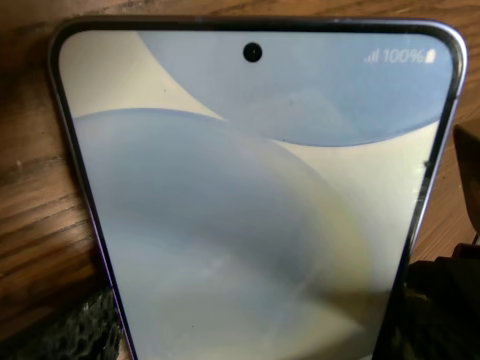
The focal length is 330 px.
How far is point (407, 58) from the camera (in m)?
0.062
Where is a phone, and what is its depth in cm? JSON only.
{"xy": [256, 126], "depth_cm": 6.8}
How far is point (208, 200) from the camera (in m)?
0.076
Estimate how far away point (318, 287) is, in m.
0.087
